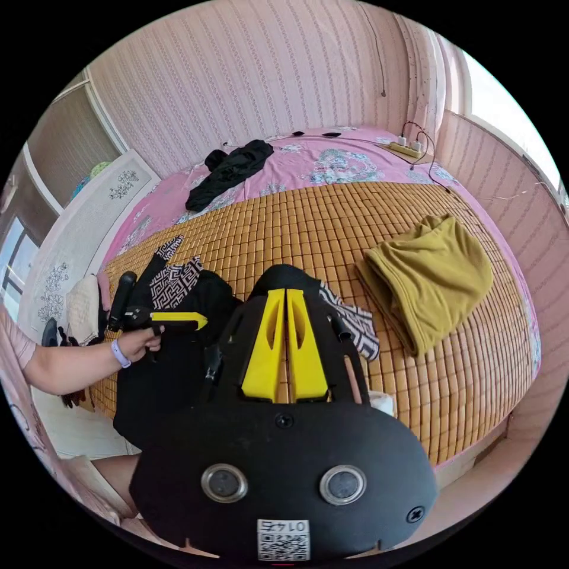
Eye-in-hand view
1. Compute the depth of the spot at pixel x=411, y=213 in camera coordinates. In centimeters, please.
39
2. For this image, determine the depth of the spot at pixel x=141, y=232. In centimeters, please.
79
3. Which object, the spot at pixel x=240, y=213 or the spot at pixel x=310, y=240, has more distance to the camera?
spot at pixel x=240, y=213
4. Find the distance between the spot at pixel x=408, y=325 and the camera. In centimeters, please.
23
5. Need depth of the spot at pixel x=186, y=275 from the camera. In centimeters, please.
45
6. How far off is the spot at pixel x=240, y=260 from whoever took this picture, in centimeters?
43
